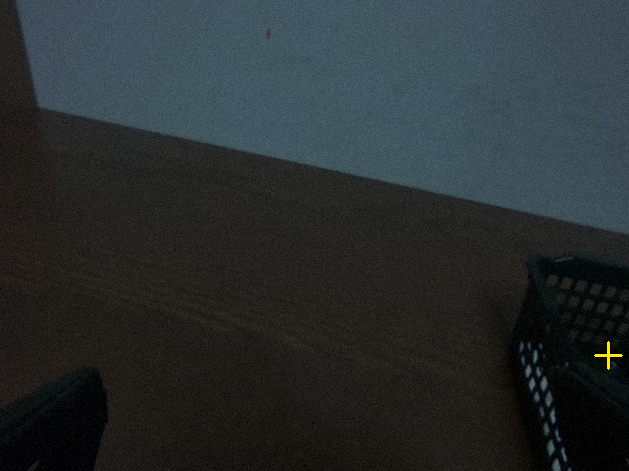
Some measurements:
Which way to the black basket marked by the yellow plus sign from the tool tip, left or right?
right
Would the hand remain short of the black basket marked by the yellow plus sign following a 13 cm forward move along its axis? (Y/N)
Y
